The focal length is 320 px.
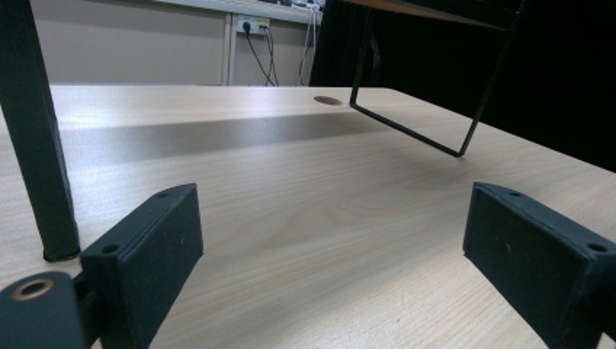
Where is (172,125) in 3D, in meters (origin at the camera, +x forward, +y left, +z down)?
(0.325, 0.141, -0.051)

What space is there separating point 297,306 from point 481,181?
0.879 feet

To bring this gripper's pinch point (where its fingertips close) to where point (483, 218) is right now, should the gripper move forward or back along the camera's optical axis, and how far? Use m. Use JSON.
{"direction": "back", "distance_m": 0.022}

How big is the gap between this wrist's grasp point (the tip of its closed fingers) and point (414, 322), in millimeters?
93

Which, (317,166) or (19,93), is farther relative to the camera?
(317,166)

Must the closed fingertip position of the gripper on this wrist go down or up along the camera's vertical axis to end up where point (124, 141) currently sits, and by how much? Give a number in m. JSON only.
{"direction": "up", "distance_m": 0.037}

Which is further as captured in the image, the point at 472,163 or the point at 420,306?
the point at 472,163

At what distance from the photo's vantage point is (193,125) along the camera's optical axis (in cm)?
33.5

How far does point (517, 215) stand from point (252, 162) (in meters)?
0.234

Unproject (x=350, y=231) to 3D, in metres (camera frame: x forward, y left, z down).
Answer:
(0.220, -0.030, 0.040)

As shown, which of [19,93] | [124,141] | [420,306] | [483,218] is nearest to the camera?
[483,218]

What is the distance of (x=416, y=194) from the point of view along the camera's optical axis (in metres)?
0.285

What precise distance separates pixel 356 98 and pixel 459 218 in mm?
319

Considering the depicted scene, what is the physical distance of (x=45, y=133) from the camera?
0.445 ft

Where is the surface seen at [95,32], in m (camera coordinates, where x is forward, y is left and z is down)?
(1.157, 0.788, -0.526)

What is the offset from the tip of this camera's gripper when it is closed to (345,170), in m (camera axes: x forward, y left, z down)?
(0.190, -0.026, -0.011)

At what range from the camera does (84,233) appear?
0.179m

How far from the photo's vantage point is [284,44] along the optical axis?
66.63 inches

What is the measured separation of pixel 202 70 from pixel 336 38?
2.350 feet

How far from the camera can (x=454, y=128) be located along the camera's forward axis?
0.506 meters

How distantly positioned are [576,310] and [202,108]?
0.388m

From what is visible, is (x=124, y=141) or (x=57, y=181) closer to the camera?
(x=57, y=181)

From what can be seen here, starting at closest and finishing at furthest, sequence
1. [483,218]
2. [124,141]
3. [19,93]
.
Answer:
[483,218]
[19,93]
[124,141]

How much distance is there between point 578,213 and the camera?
30.5 cm

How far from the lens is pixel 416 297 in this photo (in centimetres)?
17.5

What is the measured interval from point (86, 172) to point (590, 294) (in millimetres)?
275

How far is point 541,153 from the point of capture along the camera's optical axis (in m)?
0.460
